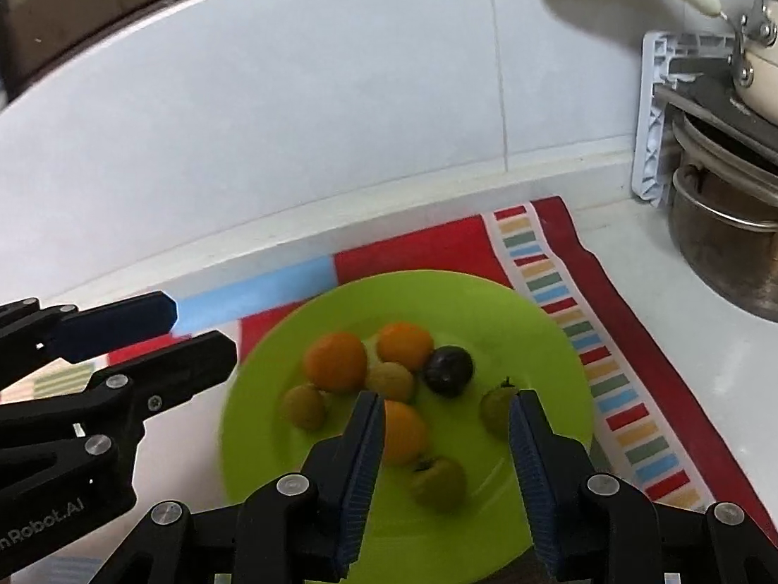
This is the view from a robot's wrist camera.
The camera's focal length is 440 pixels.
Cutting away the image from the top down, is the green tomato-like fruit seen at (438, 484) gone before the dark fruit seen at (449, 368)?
no
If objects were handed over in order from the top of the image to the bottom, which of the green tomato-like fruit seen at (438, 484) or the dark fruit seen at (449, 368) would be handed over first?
the dark fruit
